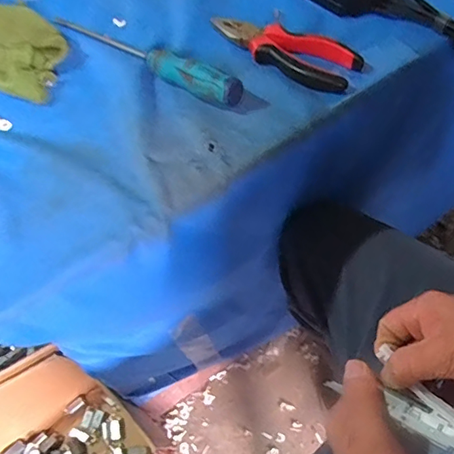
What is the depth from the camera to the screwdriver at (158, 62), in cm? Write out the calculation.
Edge pixels: (56, 19), (238, 104)
Real size across the view ≈ 19.7 cm
Size in the image = sqrt((238 - 56)^2 + (104 - 19)^2) = 201 px
Focal length ≈ 500 px
Depth = focal length * real size / size in the image = 500 * 19.7 / 201 = 49.0 cm
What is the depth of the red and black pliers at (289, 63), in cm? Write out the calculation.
Edge pixels: (211, 19), (348, 86)
Real size across the view ≈ 15.1 cm
Size in the image = sqrt((348 - 211)^2 + (86 - 19)^2) = 153 px
Depth = focal length * real size / size in the image = 500 * 15.1 / 153 = 49.3 cm
